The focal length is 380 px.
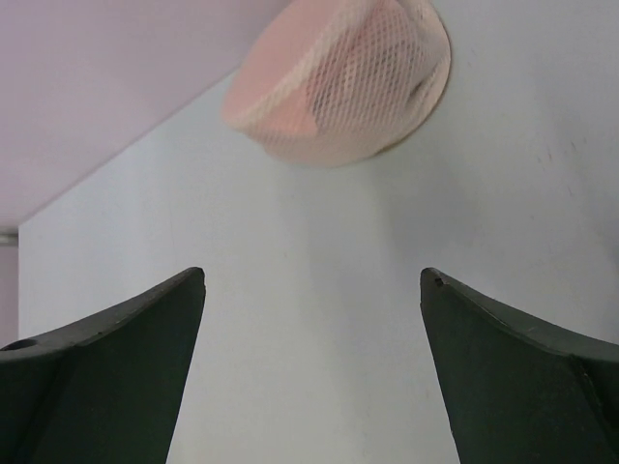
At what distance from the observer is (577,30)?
0.884 feet

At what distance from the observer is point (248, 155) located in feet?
1.387

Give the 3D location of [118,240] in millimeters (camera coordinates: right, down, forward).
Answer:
(-276, 8, 531)

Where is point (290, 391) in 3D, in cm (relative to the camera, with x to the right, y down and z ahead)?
(-2.2, 14.6, 35.2)

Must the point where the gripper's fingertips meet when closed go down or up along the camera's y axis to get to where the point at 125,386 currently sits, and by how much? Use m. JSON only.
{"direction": "down", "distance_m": 0.019}

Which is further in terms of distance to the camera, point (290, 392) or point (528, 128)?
point (290, 392)

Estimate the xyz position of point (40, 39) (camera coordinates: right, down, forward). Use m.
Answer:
(-0.263, -0.188, 0.360)

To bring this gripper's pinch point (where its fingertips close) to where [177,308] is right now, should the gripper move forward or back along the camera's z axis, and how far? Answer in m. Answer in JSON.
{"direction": "back", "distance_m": 0.028}

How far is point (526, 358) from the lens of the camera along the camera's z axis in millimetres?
75

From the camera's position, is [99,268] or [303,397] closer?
[303,397]

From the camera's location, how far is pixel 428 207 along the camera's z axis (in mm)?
308

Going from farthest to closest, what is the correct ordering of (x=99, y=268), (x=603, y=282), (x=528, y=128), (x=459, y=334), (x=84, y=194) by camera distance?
(x=84, y=194), (x=99, y=268), (x=528, y=128), (x=603, y=282), (x=459, y=334)

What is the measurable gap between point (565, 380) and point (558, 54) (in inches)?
11.63

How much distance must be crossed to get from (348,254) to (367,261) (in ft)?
0.062

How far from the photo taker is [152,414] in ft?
0.335

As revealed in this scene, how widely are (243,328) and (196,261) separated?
0.104m

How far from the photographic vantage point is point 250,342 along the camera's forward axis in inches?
15.10

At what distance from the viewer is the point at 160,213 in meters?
0.490

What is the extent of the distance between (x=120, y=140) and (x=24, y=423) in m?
0.547

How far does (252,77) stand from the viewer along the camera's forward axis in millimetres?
294

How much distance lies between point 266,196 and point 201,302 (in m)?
0.261

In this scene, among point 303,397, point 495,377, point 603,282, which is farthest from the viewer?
point 303,397

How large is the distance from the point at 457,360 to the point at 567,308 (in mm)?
187

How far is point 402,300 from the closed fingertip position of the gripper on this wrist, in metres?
0.179

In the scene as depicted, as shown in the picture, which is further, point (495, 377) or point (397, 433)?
point (397, 433)

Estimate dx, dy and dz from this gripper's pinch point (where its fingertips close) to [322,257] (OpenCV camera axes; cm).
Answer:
(0.9, 0.4, 20.4)

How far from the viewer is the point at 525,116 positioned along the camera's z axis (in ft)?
0.916
